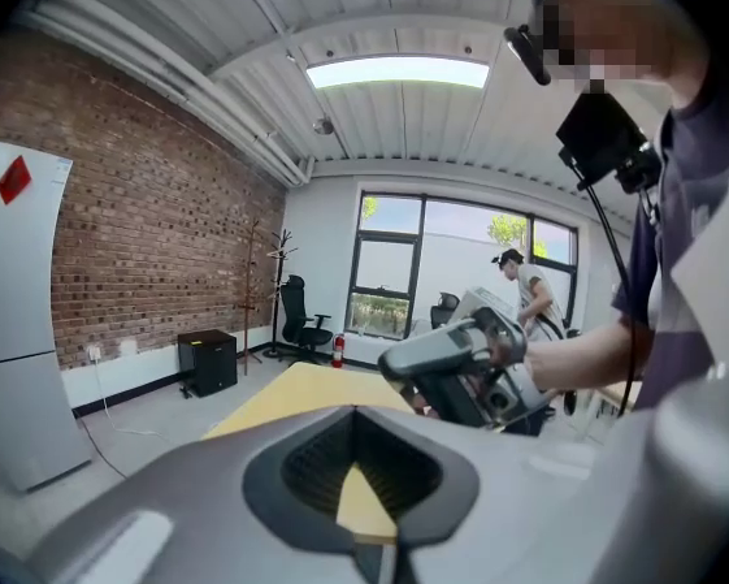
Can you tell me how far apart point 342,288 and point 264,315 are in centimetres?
125.4

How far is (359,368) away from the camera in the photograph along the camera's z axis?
249.8 cm

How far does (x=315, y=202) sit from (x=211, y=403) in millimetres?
2803

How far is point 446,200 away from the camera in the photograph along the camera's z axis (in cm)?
264.5

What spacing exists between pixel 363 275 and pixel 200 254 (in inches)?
81.17

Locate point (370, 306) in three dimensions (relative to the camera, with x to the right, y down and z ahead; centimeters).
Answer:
(9.7, 20.8, 283.6)

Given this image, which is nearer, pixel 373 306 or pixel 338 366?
pixel 338 366

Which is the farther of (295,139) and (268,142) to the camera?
(295,139)

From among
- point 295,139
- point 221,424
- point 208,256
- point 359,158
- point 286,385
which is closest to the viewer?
point 221,424

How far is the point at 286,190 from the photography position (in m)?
2.753

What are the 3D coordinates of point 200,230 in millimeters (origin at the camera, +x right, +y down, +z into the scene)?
(-1585, -633, 1519)

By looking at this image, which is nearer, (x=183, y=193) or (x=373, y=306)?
(x=183, y=193)

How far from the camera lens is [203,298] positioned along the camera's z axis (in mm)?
1643

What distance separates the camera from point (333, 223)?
270.2 centimetres

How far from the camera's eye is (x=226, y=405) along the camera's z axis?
1.218 metres

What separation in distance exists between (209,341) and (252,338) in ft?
3.883

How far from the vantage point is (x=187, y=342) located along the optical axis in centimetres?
121.9

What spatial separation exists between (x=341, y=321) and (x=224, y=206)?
2036mm

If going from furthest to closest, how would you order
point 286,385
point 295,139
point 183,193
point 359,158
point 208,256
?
point 359,158
point 295,139
point 208,256
point 183,193
point 286,385

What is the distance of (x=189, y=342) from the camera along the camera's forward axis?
1213 millimetres

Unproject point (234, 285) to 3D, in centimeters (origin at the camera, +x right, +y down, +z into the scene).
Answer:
(-155.8, -9.9, 206.6)

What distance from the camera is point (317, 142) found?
2.170m

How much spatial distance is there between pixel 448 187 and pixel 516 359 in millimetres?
2836
